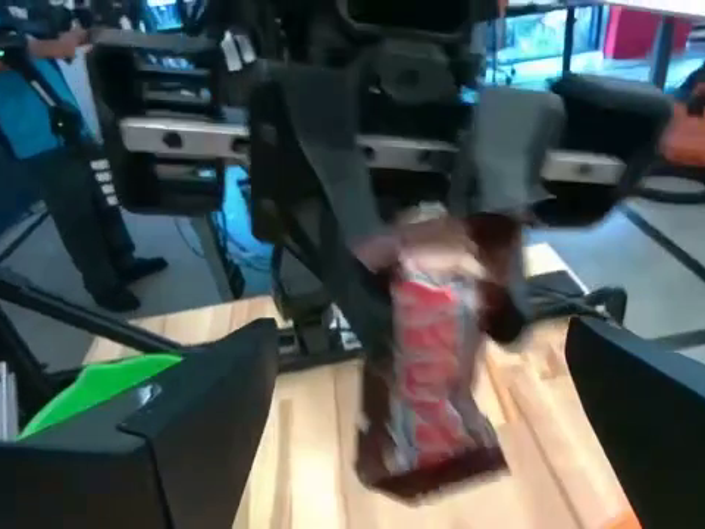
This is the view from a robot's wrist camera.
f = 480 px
What's the distance from my viewpoint to the surface at [168, 85], in centimetres? Answer in JSON.
=> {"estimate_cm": 15.1}
Checking: how far is the surface at [699, 105] from my camera right now, in centimetres? Answer in JSON.
=> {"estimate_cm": 251.1}
Is the surface at [692, 121] further back in the scene than the surface at [414, 272]? Answer in JSON.
=> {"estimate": true}
How far back from the lens is the surface at [508, 127], in centimetres? Answer in JSON.
=> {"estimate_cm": 13.3}
Roughly how far is the surface at [508, 127] from the surface at [699, 105] in the actual scene, in centimetres? Answer in JSON.
=> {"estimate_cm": 316.5}
I need to know: is the surface at [486, 287] nearer the camera than the surface at [188, 243] is? Answer in JSON.
=> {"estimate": true}
